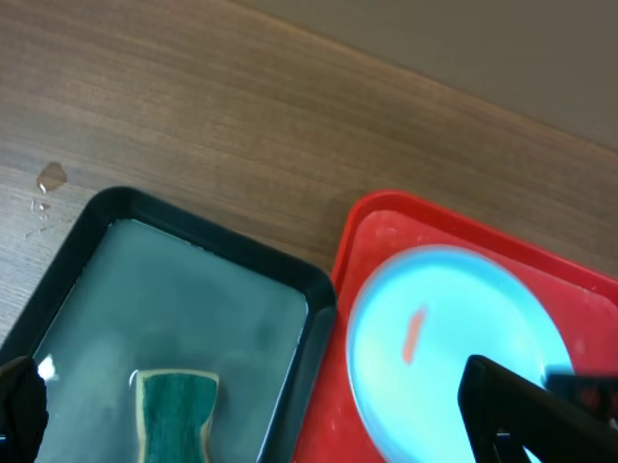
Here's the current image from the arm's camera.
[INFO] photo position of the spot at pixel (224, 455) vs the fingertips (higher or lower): Lower
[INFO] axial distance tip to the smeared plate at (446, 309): 21 centimeters
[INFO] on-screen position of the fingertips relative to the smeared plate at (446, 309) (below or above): Below
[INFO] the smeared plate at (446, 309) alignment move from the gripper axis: 16 centimeters to the right, then 14 centimeters down
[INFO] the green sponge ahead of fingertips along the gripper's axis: 12 centimeters
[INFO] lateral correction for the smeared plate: Right
